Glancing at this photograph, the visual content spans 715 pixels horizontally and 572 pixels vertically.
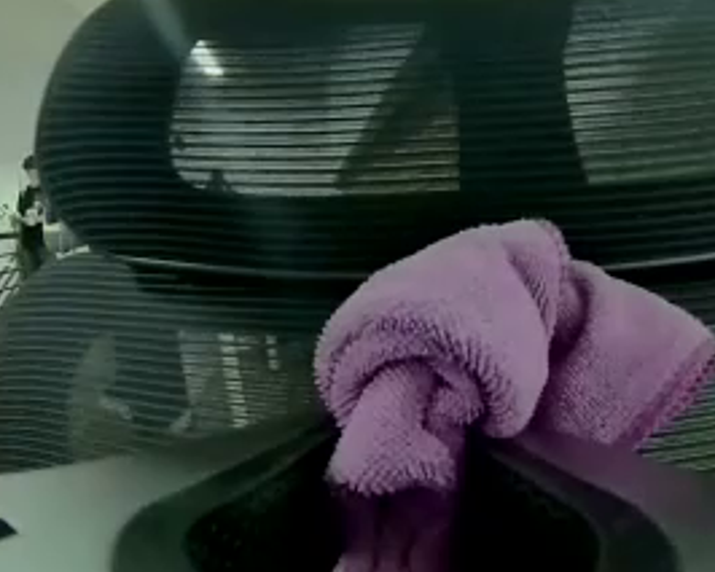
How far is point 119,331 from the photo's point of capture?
17.2 cm

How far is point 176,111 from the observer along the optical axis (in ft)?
0.484

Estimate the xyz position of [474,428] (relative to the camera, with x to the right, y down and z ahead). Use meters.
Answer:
(0.024, 0.031, 0.084)

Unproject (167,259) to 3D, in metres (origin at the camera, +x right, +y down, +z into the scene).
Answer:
(-0.073, -0.009, 0.151)

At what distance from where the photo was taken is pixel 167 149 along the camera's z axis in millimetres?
148

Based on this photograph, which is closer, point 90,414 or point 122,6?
point 122,6

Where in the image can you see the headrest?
(633, 81)

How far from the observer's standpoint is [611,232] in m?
0.118

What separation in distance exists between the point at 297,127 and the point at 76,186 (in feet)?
0.294

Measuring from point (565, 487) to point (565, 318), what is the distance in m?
0.045

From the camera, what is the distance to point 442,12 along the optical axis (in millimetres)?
133

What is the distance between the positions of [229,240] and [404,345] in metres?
0.092

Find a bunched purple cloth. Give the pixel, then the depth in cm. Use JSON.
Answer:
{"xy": [471, 350], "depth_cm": 8.0}

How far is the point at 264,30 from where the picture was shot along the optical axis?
145 millimetres

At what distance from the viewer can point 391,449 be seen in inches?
3.16

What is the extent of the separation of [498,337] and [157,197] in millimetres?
134

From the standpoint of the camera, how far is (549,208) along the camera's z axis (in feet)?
0.408

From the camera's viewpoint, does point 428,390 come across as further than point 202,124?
No

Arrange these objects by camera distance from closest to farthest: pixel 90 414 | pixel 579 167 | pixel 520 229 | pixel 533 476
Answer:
pixel 533 476 → pixel 520 229 → pixel 579 167 → pixel 90 414
